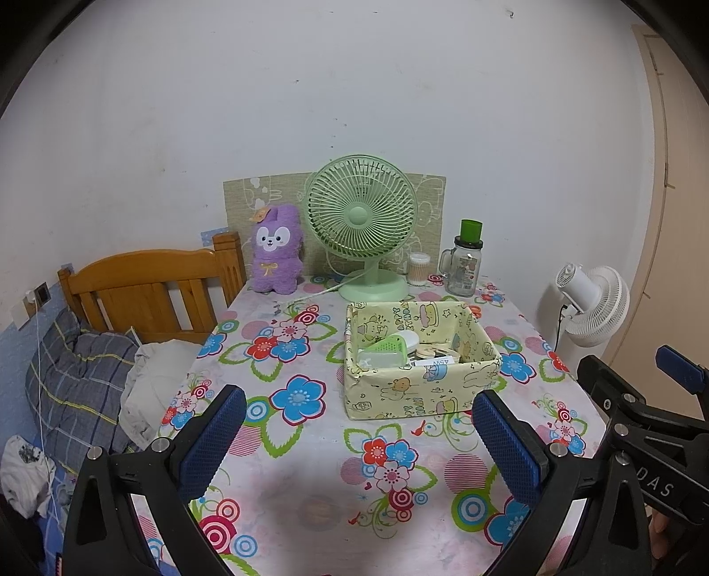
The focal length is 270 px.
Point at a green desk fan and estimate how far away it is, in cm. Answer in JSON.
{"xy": [363, 227], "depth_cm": 48.9}
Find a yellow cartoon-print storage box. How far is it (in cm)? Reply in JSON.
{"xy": [417, 398], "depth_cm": 32.5}
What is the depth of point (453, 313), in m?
0.44
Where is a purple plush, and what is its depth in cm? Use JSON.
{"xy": [276, 248], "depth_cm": 62.8}
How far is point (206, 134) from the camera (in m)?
0.54
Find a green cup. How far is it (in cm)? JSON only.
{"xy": [471, 232], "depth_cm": 58.1}
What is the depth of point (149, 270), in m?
0.68
